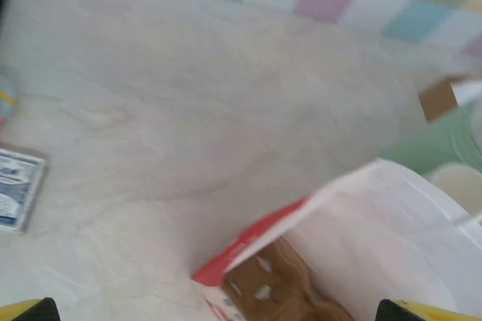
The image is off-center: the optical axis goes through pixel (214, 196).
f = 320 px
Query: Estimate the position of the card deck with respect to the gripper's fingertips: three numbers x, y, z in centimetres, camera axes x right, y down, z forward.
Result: (-24.1, -4.6, 26.8)
